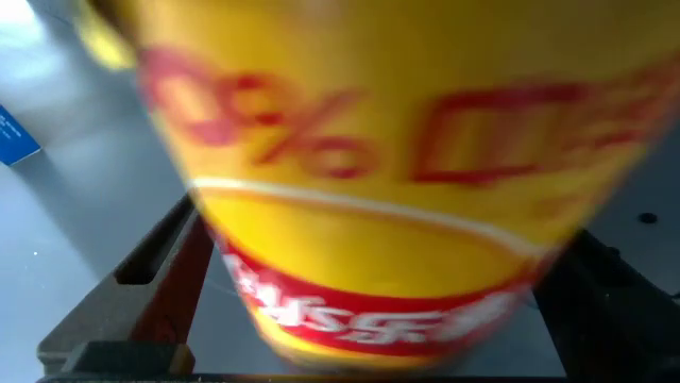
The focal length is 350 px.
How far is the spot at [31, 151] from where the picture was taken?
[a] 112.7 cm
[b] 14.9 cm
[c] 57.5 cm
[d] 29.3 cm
[d]
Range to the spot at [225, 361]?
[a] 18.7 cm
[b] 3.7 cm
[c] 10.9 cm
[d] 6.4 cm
[a]
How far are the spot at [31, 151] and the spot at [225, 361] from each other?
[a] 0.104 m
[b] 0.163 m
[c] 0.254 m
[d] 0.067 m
[c]
